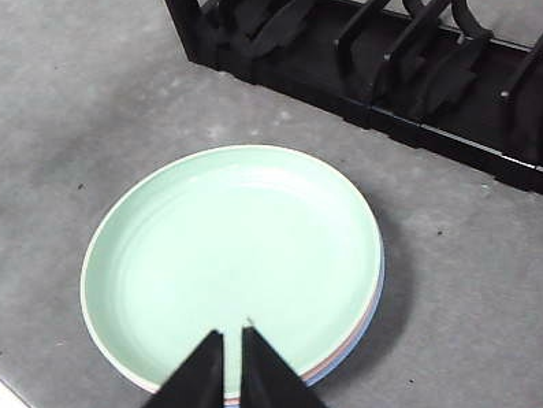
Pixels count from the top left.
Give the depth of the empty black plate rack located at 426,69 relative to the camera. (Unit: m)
~0.502 meters
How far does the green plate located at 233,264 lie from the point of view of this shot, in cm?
~44.1 centimeters
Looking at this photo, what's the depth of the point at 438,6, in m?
~0.462 meters
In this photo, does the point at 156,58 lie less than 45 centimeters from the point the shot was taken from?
no
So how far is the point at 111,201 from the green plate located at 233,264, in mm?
~136 millimeters
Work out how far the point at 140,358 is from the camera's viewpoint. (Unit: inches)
~15.7 inches
